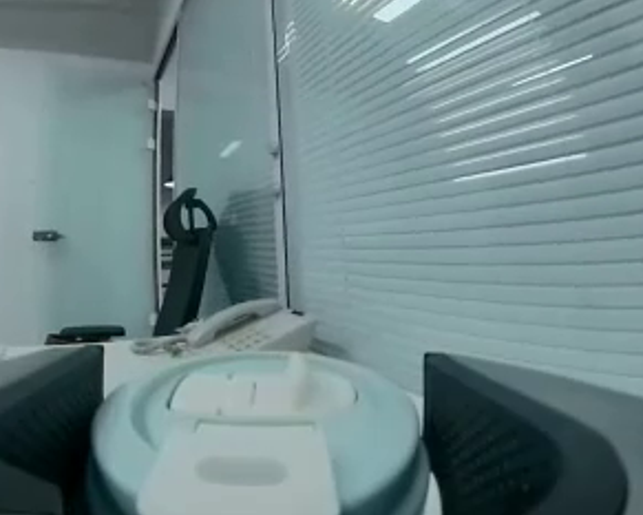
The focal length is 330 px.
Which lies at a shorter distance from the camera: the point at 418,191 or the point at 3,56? the point at 418,191
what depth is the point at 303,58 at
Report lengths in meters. about 0.659m
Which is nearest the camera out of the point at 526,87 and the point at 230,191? the point at 526,87
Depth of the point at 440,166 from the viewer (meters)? about 0.451m
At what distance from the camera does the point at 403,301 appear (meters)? about 0.532m
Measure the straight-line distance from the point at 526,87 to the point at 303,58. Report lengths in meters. about 0.498m
